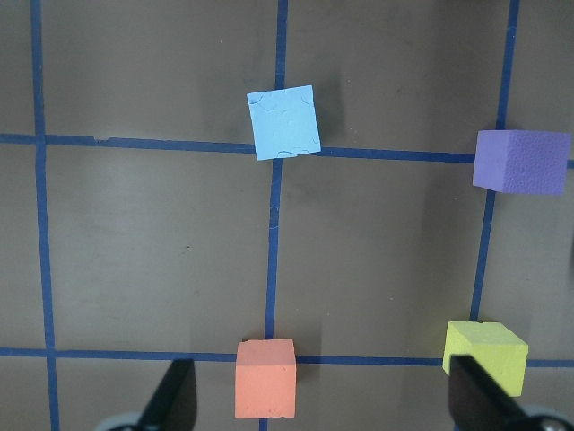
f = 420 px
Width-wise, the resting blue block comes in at 5.6 centimeters.
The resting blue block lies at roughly 37.5 centimeters from the camera.
